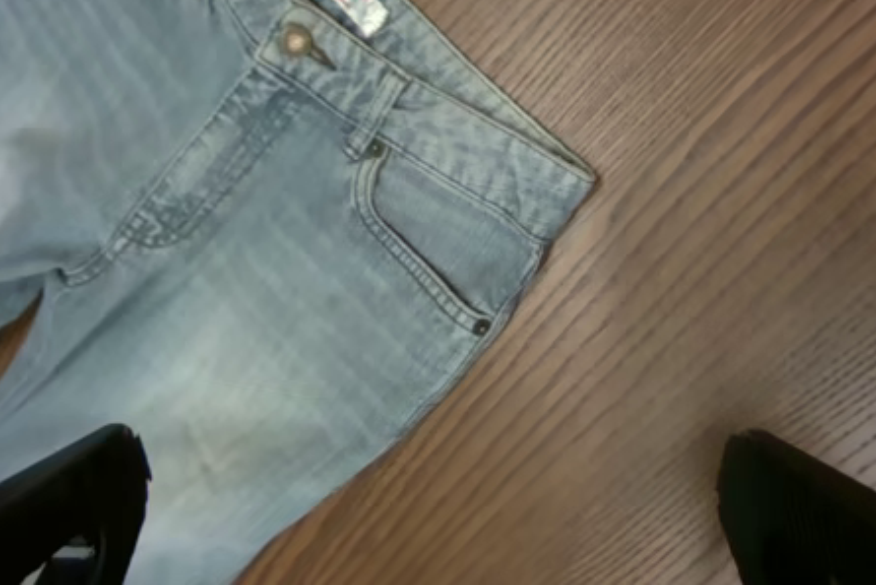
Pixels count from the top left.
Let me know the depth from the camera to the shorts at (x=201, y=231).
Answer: 39.7 cm.
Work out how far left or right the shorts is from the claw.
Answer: 14.5 cm to the left.
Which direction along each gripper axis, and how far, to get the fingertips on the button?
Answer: 8.3 cm to the left, then 1.4 cm up, then 30.3 cm forward.
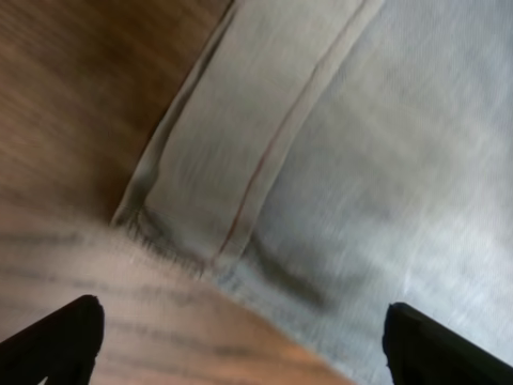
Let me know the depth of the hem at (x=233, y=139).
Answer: 11.3 cm.
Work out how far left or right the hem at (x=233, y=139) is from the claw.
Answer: 0.3 cm to the left.
